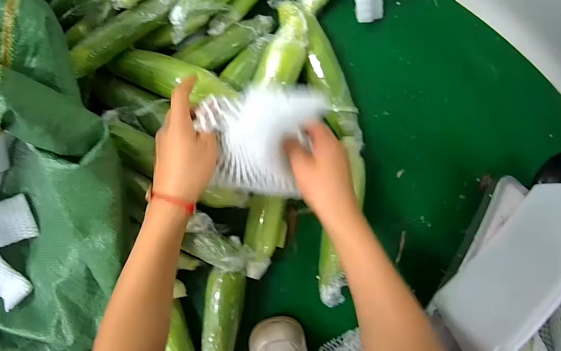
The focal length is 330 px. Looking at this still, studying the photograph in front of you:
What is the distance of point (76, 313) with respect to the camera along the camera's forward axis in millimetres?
352

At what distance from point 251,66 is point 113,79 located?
0.21 metres

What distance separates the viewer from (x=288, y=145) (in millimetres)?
349

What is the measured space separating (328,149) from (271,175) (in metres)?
0.07

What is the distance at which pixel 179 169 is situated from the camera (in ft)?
1.01

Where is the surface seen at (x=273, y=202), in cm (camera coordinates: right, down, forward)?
(-0.9, 3.8, 45.8)

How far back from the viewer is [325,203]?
0.33m

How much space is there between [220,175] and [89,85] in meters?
0.33

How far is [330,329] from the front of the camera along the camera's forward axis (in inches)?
20.24

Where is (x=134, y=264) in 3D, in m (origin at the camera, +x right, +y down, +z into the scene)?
(-0.139, 0.087, 0.283)

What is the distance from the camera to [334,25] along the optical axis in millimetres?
499

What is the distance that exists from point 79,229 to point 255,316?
0.33m

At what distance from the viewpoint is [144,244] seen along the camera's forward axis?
0.29m

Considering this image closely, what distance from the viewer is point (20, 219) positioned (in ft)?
1.24

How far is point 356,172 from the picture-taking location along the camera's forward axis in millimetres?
450

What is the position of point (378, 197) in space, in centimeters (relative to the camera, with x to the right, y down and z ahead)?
(15.8, 3.5, 50.5)

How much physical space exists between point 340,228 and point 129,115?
0.30m
